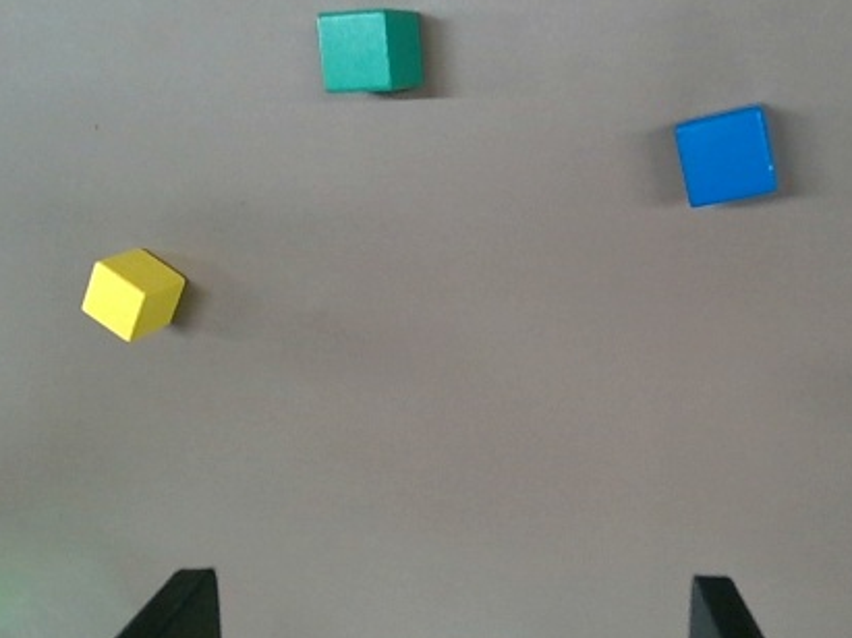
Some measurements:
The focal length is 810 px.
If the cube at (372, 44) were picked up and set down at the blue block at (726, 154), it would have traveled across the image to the right.
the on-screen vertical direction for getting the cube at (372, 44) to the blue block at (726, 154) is down
